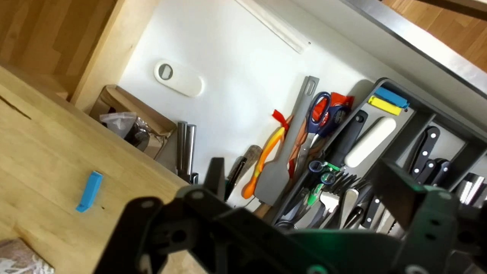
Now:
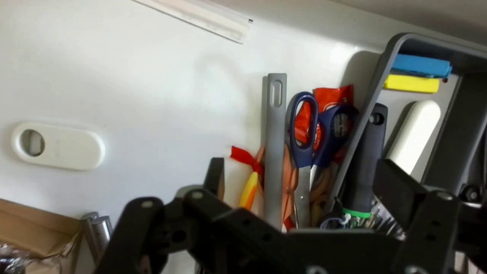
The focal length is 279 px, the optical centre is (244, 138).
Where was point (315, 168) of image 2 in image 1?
[317, 136]
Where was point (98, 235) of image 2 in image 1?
[188, 133]
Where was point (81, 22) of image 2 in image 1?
[216, 14]
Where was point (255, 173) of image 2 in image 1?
[282, 128]
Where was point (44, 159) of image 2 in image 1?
[169, 83]
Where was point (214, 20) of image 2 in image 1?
[289, 36]
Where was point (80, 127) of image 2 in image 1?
[194, 72]
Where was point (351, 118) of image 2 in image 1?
[346, 114]
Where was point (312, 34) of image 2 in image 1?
[341, 61]
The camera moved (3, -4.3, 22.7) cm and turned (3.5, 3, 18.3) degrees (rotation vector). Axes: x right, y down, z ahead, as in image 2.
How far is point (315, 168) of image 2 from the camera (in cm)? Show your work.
Match in image 1: (317, 136)
Lens distortion: small
With the camera's turn undone = (317, 136) rotated by (-3.5, -3, -18.3) degrees = (300, 132)
Parallax in y = 132 - 168 = -36 px
Pixels from centre = 132 - 138 = -6 px
Depth = (focal length * move down - pixels from centre * move ahead) / parallax = (279 * (-4.3) - (-6) * 22.7) / (-36) = (-1199.7 - (-136.2)) / (-36) = -1063.5 / (-36) = 29.5 cm
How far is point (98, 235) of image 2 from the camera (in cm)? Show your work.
Match in image 1: (188, 133)
Lens distortion: small
With the camera's turn undone = (188, 133) rotated by (-3.5, -3, -18.3) degrees = (177, 170)
Parallax in x = 177 - 98 = 79 px
Pixels from centre = 177 - 244 = -67 px
Depth = (focal length * move right - pixels from centre * move ahead) / parallax = (279 * 3 - (-67) * 22.7) / 79 = (837 - (-1520.9)) / 79 = 2357.9 / 79 = 29.8 cm
